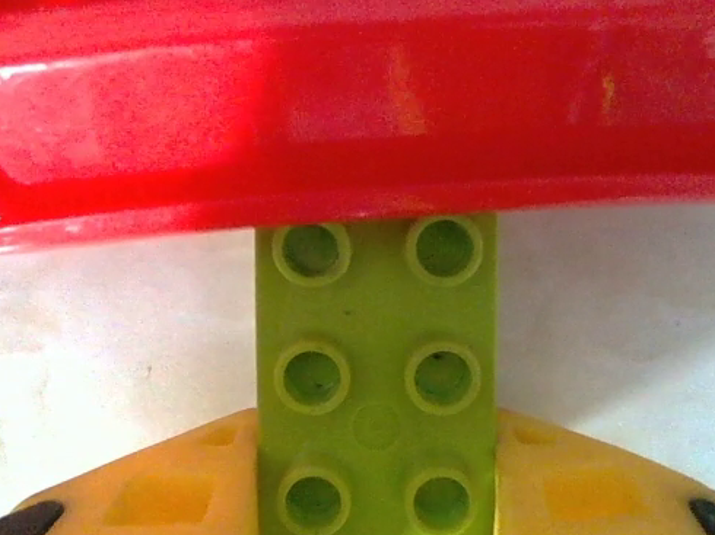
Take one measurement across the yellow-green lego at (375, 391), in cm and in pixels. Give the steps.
Physical size ≈ 3.0 cm
Edges: (259, 391), (493, 391)
Apparent size = 493 - 259 = 234 px
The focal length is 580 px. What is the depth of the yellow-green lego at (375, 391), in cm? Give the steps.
Distance = focal length · physical size / apparent size = 580 · 3.0 / 234 = 7.4 cm
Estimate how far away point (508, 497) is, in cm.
6.6
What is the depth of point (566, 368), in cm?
9.4
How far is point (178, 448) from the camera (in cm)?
7.6
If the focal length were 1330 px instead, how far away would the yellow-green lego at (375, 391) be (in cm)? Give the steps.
Distance = focal length · physical size / apparent size = 1330 · 3.0 / 234 = 17.1 cm
